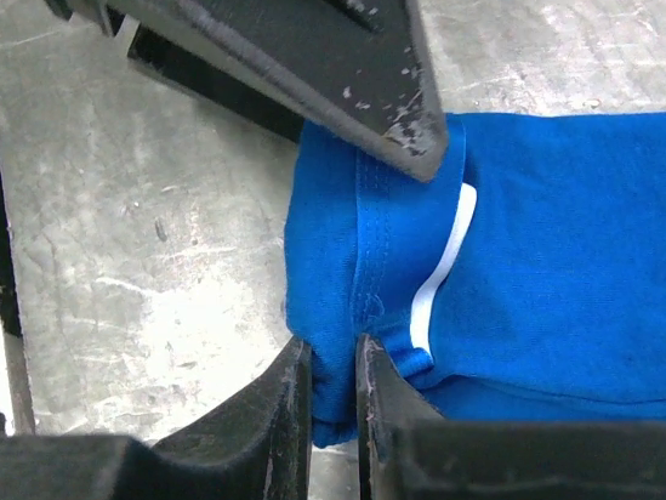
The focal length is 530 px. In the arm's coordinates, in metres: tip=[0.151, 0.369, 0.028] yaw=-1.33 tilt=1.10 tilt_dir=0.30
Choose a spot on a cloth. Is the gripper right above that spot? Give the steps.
Cloth: pixel (614, 273)
Going straight down, the gripper lands at: (341, 348)
Error right in the image ≈ 0.080 m
Error up in the image ≈ 0.023 m
Image right, in the arm's axes = (cos(yaw), sin(yaw)) = (cos(-1.33), sin(-1.33)) = (0.238, -0.971)
Image up, in the arm's axes = (-sin(yaw), cos(yaw)) = (0.971, 0.238)
Move = error right × image right + error up × image up = 0.080 × (0.238, -0.971) + 0.023 × (0.971, 0.238) = (0.041, -0.072) m
Goal = tip + move = (0.151, 0.369) + (0.041, -0.072) = (0.192, 0.297) m
Distance to move = √(0.041² + (-0.072)²) = 0.083 m
Lined up (within 0.02 m)? 0.083 ≥ 0.02, so no
